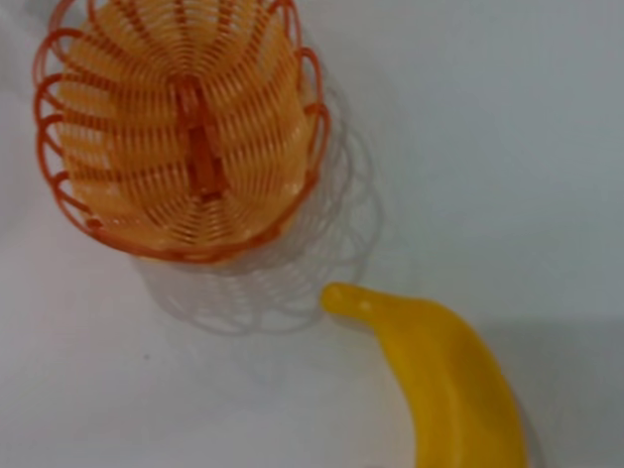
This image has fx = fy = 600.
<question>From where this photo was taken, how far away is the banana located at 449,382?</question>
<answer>0.212 m</answer>
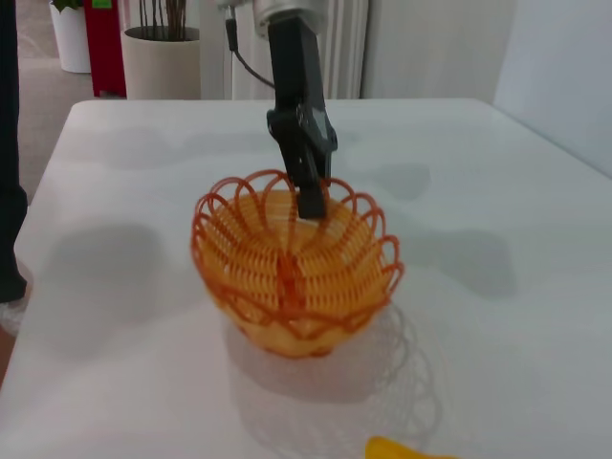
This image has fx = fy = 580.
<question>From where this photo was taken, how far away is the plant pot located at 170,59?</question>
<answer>2.237 m</answer>
